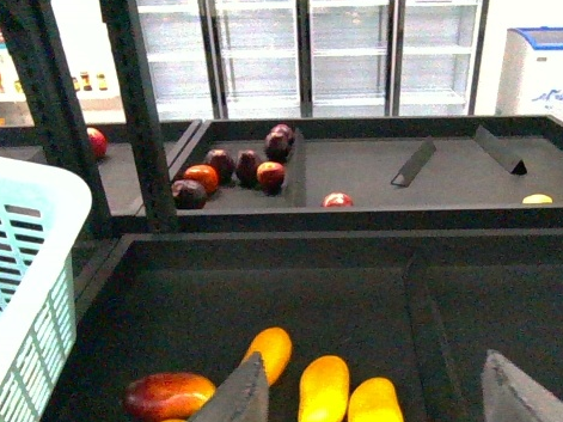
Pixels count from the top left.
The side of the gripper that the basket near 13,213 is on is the left.
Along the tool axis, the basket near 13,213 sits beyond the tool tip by 24.9 cm.
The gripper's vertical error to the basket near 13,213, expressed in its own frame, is 8.0 cm down.
